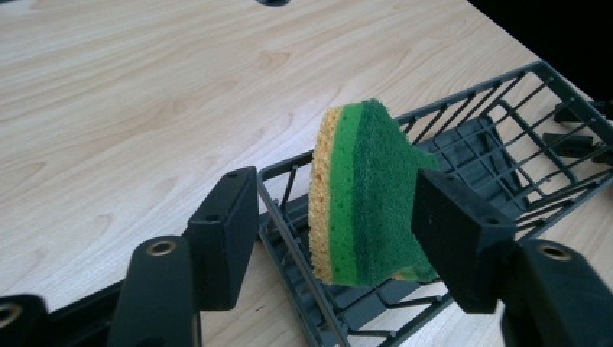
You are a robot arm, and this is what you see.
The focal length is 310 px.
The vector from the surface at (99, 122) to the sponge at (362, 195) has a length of 24 cm.
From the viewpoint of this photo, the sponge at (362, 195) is 12 cm away.
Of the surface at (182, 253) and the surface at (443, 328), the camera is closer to the surface at (182, 253).
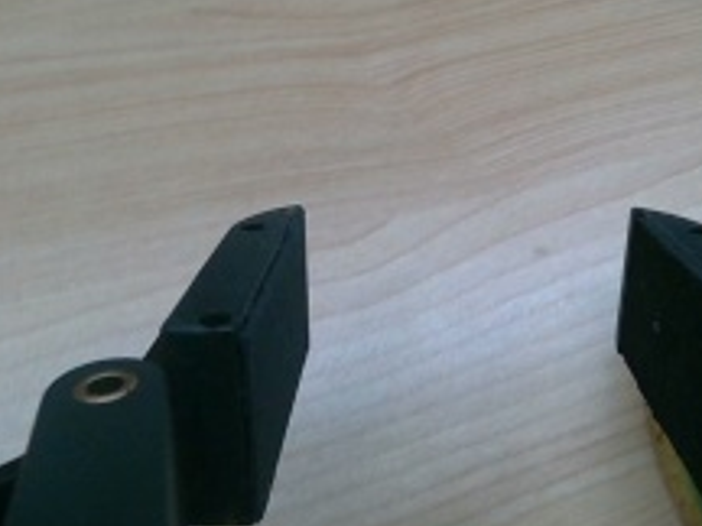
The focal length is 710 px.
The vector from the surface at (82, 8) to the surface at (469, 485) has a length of 19 cm.
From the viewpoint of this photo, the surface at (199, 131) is 20 cm away.
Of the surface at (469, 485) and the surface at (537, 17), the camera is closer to the surface at (469, 485).
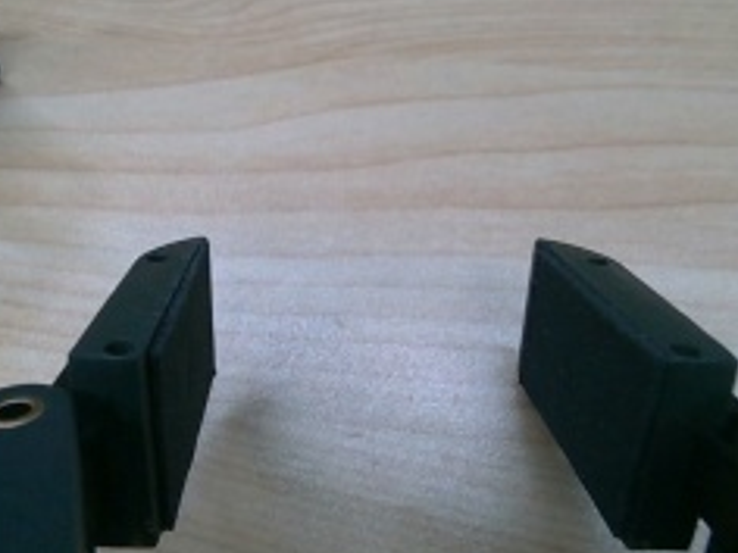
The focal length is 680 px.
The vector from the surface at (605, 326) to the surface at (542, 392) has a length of 3 cm.
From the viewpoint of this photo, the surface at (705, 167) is 13 cm away.
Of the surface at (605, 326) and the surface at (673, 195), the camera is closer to the surface at (605, 326).
